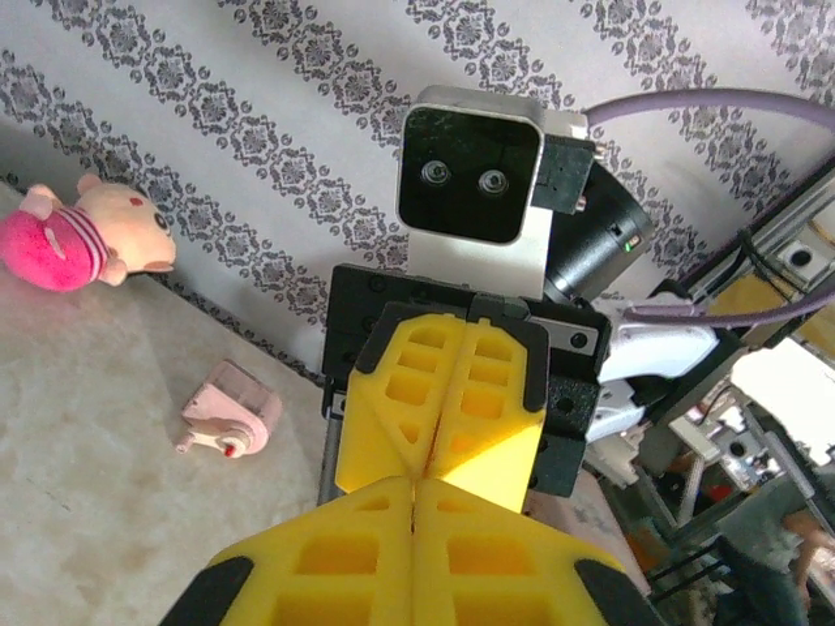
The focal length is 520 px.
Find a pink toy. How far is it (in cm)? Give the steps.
Pixel: (232, 414)
Edge pixels: (192, 398), (263, 447)
Apparent size = sqrt((263 - 192)**2 + (447 - 398)**2) = 86 px
Real size ~ 8.6 cm
Distance = focal length * real size / apparent size = 520 * 8.6 / 86 = 52.0 cm
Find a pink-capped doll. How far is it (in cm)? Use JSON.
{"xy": [106, 238], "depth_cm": 53.7}
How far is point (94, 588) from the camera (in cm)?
35.7
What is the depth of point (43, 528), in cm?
36.1
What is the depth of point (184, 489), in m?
0.463
